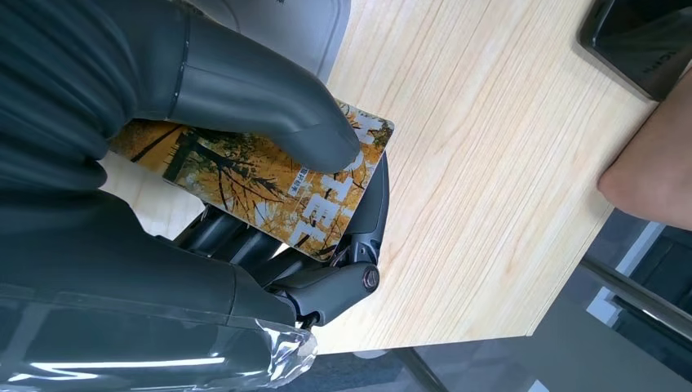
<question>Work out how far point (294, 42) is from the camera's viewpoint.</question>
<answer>The estimated depth of point (294, 42) from the camera is 0.178 meters.</answer>
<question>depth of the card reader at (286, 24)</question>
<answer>Measured from the camera, the card reader at (286, 24) is 0.172 meters away.</answer>
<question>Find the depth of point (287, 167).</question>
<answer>The camera is separated from point (287, 167) by 0.128 meters.</answer>
